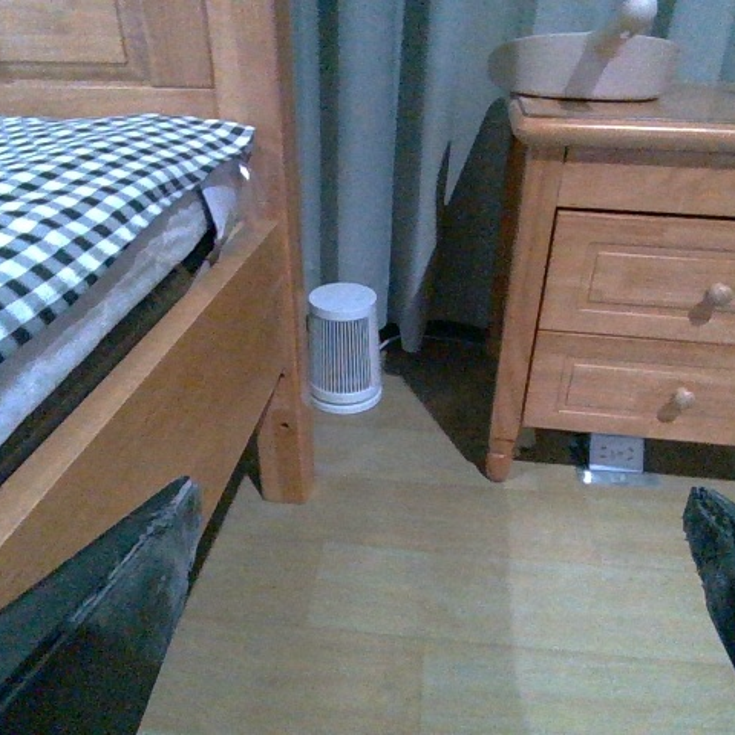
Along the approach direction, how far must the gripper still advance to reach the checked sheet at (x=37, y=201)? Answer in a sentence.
Moving straight along its axis, the tool tip reaches the level of the checked sheet at (x=37, y=201) after 24.0 cm.
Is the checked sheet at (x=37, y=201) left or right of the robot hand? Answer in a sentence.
In the photo, the checked sheet at (x=37, y=201) is found to the left of the gripper.
